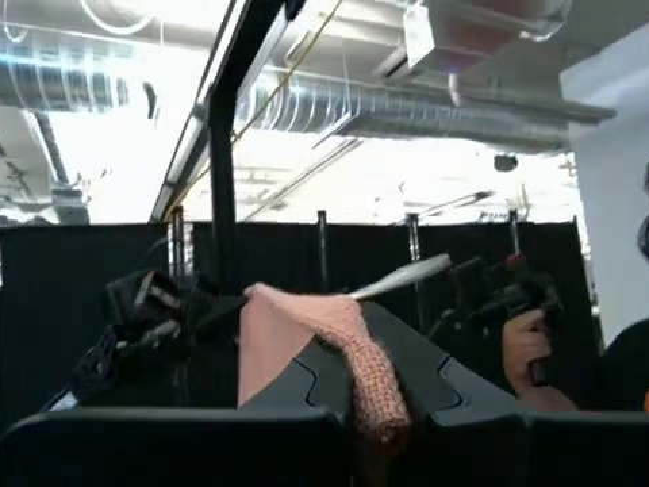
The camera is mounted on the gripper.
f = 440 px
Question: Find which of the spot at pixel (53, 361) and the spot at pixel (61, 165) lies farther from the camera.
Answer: the spot at pixel (61, 165)

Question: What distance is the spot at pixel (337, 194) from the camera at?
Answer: 3.56 meters

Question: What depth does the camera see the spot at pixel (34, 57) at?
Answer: 1.99 meters

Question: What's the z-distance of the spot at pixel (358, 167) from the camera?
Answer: 3.65 meters

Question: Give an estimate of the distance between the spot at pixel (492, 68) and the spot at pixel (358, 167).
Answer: 1.22 meters

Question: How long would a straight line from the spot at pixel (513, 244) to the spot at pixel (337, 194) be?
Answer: 1.70 meters

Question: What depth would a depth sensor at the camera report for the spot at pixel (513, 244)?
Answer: 2.11 meters

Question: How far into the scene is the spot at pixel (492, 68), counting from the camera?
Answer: 3.15 meters

